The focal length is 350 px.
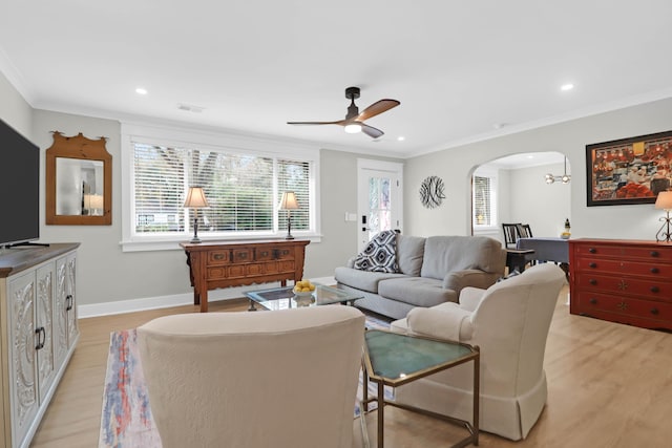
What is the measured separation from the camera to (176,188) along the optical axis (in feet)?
14.8

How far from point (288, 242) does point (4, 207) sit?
2.88m

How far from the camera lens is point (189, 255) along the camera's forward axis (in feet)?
13.4

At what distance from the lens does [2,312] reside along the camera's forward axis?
143 cm

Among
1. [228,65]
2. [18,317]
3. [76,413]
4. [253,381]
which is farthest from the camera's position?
[228,65]

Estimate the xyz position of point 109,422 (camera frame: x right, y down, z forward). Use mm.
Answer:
(-1236, 1084, 1895)

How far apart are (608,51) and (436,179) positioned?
136 inches

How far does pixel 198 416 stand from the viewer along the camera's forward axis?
905 millimetres

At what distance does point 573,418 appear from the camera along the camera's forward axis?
188 centimetres

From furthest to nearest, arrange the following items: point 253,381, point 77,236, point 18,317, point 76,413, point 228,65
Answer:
point 77,236 → point 228,65 → point 76,413 → point 18,317 → point 253,381

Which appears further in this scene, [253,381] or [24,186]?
[24,186]

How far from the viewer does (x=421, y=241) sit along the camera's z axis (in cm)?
420

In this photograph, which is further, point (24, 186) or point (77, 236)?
point (77, 236)

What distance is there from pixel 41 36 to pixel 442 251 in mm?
3904

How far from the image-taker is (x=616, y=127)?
3.87 meters

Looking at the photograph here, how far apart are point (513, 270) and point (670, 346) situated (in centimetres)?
153

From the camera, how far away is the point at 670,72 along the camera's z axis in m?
3.14

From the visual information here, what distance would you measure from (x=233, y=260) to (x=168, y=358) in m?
3.37

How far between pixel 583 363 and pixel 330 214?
3914mm

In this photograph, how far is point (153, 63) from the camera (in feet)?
9.33

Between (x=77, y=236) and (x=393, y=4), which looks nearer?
(x=393, y=4)

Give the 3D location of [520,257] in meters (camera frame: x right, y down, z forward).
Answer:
(2.09, 0.38, 3.93)

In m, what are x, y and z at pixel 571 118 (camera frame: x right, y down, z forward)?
(2.87, -1.29, 4.23)
